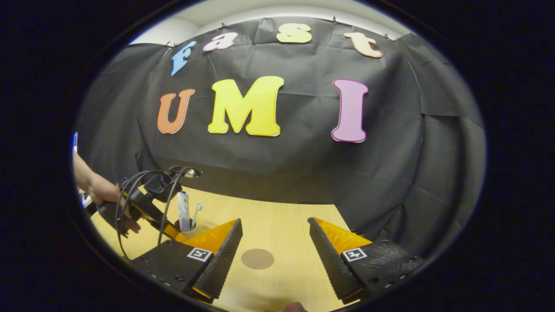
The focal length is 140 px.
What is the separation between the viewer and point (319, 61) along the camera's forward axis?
48.8 centimetres

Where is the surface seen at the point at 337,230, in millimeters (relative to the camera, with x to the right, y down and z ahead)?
(55, 75, 105)

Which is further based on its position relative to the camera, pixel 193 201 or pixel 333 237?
pixel 193 201

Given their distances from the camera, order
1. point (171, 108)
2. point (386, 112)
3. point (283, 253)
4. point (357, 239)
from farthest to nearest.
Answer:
point (171, 108) > point (386, 112) > point (283, 253) > point (357, 239)

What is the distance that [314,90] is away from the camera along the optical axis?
519mm

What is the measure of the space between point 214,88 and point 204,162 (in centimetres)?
43.5

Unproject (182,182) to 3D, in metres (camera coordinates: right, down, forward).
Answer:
(-0.537, 0.142, 0.636)

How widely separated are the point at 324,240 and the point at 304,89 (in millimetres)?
609

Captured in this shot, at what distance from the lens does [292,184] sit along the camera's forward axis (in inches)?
23.79

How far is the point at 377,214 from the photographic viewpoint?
56.4 centimetres

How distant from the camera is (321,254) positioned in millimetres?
91

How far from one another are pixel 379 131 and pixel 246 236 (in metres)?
0.718

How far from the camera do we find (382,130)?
1.594ft

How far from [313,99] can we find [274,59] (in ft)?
1.056

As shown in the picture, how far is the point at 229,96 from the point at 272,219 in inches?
25.56

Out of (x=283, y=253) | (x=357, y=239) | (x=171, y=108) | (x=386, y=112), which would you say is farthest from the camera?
(x=171, y=108)

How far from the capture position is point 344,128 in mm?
514

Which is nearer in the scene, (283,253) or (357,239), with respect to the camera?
(357,239)

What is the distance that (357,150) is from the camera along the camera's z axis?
0.529 metres

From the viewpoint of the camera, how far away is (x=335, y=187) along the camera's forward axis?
59.0cm

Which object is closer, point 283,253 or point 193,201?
point 283,253

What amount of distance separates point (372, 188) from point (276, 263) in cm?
55.9

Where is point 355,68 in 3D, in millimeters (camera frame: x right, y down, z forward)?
(381, -515, 456)
